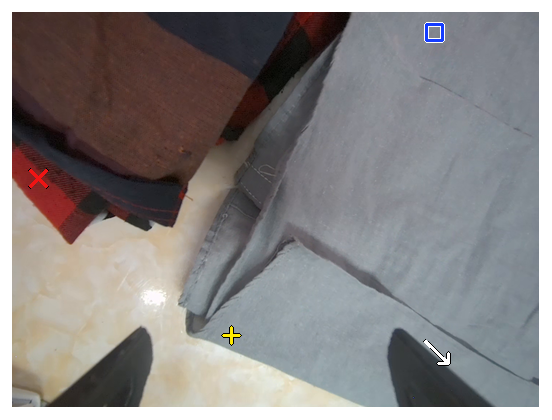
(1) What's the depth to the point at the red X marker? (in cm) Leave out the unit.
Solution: 12.2
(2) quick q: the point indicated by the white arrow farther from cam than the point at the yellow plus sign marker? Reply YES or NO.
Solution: YES
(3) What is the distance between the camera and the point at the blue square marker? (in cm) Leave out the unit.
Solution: 18.8
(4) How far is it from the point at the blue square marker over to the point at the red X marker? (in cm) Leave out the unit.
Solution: 27.7
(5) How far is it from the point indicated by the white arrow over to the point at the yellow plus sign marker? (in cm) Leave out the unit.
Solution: 18.7
